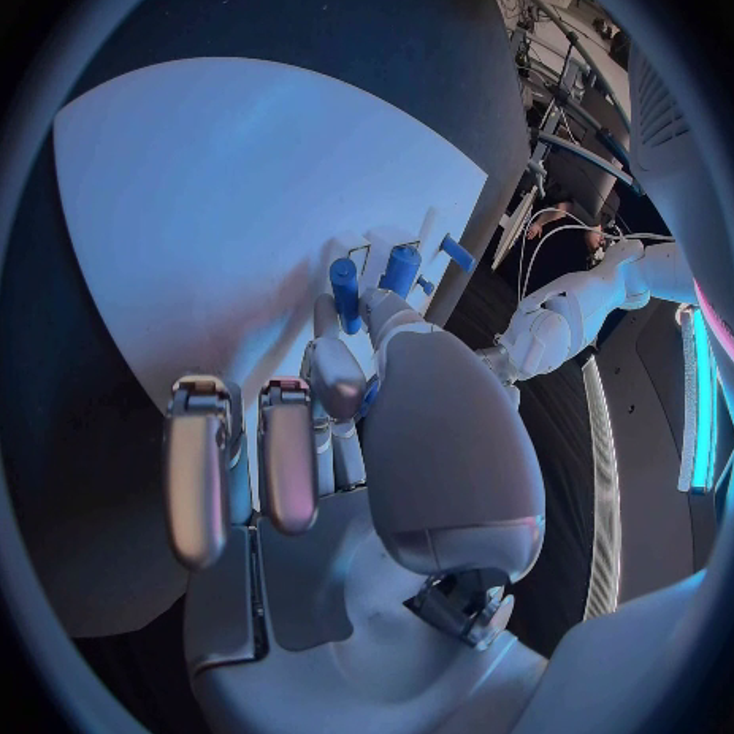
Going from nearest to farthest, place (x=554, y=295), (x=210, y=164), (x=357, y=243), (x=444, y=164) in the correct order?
(x=210, y=164), (x=357, y=243), (x=444, y=164), (x=554, y=295)

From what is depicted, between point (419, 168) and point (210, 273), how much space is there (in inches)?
5.84

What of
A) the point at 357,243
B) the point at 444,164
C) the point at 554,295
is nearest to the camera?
the point at 357,243

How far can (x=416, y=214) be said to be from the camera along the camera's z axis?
16.3 centimetres

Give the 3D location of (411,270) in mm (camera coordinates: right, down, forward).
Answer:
(31, -55, 143)

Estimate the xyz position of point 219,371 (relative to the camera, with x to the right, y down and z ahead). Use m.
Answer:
(-0.079, 0.002, 0.098)

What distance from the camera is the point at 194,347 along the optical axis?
78mm

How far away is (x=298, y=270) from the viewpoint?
0.11m

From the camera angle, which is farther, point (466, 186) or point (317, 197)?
point (466, 186)

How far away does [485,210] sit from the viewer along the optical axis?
346mm

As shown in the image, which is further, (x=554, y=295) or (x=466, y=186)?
(x=554, y=295)

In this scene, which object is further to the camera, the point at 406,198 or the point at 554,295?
the point at 554,295

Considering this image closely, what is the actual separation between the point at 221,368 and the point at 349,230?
0.319 feet

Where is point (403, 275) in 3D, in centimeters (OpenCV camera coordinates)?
(2.6, -5.2, 14.3)

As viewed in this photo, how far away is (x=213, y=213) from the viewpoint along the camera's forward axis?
57mm

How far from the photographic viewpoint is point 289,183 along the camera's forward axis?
7.4cm

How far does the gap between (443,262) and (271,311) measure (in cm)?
27.1

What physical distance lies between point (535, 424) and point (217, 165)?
1636 millimetres

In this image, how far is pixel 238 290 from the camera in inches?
3.32

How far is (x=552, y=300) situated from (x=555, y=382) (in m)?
1.88

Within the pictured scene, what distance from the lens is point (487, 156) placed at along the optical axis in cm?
20.7

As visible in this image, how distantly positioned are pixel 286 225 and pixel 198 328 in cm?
5.4

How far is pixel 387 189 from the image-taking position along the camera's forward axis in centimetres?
12.1
